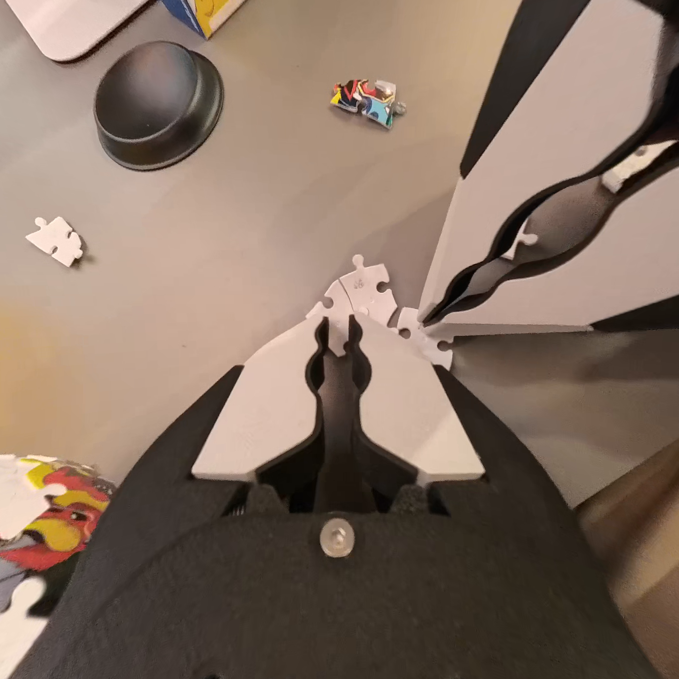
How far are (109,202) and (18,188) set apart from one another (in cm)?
7.7

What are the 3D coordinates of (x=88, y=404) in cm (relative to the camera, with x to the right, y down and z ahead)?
(-14.4, 3.7, 16.3)

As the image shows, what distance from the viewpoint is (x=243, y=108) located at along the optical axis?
180 mm

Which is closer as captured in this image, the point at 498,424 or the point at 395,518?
the point at 395,518

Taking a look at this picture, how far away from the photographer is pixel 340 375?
14.5 cm

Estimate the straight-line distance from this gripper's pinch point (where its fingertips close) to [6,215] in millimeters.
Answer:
247

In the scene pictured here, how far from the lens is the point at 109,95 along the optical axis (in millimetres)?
182

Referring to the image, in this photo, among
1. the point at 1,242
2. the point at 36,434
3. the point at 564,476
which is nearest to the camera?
the point at 564,476

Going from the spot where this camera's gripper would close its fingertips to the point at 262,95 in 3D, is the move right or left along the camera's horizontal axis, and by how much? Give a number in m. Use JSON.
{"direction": "left", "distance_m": 0.049}

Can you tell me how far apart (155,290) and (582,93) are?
0.642ft

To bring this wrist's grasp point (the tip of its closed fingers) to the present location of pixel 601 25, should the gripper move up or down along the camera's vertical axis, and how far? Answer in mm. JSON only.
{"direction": "up", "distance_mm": 52}

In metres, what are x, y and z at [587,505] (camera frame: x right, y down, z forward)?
(0.133, 0.089, 0.154)

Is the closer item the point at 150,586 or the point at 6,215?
the point at 150,586

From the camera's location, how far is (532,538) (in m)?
0.052

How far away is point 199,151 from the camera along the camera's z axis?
18.0cm

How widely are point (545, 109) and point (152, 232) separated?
0.197 meters

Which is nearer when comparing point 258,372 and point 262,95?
point 258,372

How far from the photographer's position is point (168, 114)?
6.80 inches

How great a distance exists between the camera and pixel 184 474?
62mm

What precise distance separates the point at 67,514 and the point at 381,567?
99 mm

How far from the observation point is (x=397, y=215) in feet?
0.505

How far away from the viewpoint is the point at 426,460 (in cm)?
6.5

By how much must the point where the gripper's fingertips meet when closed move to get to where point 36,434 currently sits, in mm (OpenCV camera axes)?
(-175, 65, 22)

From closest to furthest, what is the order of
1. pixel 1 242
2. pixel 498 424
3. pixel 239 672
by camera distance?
1. pixel 239 672
2. pixel 498 424
3. pixel 1 242

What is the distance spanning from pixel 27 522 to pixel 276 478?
7.4cm

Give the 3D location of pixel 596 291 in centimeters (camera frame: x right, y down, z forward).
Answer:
(6.7, -1.3, 7.4)

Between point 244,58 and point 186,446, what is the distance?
0.242 metres
